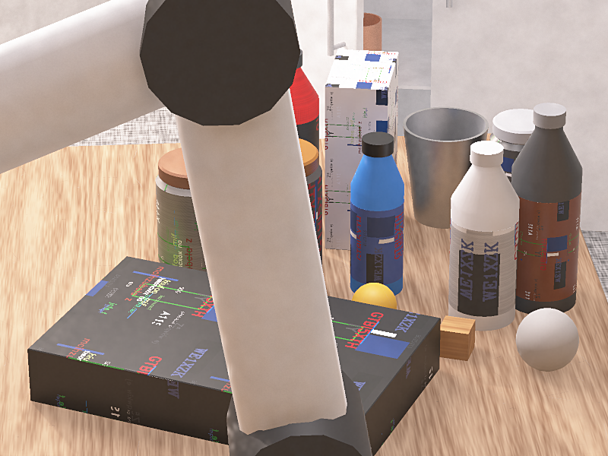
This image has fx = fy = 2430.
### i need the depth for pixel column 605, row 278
4.08 m

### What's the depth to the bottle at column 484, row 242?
2.22 m

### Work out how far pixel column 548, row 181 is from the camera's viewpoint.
2.22 m

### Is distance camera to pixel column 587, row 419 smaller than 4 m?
yes

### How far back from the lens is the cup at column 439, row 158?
2.40 m

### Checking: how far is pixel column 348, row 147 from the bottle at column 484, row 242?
0.21 m

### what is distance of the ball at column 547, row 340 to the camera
2.16 m

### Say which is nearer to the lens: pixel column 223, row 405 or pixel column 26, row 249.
pixel column 223, row 405

